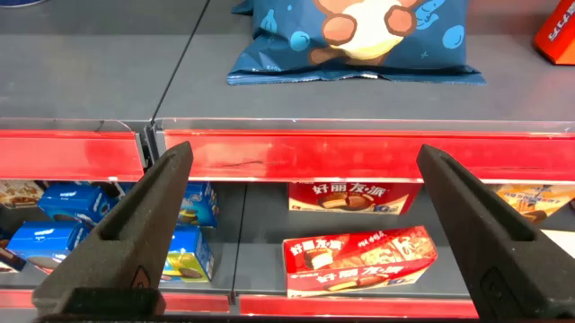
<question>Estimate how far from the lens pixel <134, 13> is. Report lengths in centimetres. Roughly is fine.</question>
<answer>Around 33 centimeters.</answer>
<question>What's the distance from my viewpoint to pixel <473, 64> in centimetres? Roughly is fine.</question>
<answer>27 centimeters.</answer>
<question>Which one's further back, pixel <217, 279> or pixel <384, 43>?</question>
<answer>I'd go with pixel <217, 279>.</answer>
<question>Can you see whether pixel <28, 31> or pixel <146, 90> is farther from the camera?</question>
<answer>Pixel <28, 31> is the more distant one.</answer>
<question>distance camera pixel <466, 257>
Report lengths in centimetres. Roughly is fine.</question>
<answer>Depth: 9 centimeters.</answer>
